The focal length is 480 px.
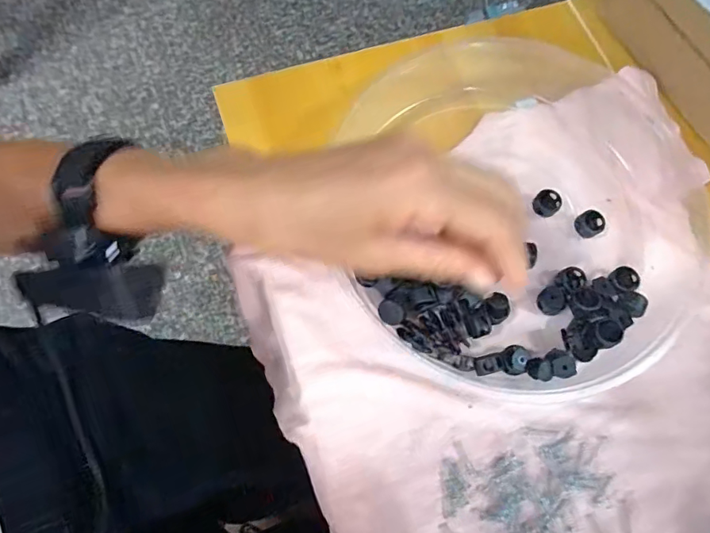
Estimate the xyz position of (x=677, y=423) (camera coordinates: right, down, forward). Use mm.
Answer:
(195, 95, 288)

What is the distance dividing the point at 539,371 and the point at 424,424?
74 mm

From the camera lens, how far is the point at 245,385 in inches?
16.18

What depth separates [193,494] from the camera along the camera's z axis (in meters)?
0.37

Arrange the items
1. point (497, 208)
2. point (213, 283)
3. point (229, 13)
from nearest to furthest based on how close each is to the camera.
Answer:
1. point (497, 208)
2. point (213, 283)
3. point (229, 13)

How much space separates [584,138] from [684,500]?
0.24m

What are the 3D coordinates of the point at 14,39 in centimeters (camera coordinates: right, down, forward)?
(-70.4, -47.0, 101.8)

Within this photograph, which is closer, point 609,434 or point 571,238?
point 609,434

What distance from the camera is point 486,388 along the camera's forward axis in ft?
0.94

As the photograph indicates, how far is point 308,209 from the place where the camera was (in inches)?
8.01

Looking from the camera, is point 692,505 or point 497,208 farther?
point 692,505

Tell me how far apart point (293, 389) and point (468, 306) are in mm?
118

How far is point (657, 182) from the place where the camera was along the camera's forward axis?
0.33 metres

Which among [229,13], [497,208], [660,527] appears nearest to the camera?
[497,208]

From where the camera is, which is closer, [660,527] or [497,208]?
[497,208]

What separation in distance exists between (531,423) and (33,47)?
1.20m

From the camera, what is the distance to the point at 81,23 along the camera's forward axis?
40.71 inches

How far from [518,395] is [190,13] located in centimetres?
108.6

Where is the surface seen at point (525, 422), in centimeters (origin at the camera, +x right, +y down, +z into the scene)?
(10.1, 9.2, 28.3)

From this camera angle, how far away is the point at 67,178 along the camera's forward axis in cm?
24.4

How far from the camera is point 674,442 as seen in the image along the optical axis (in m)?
0.28

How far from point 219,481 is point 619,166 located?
37.7 centimetres

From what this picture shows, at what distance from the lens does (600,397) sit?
0.952ft
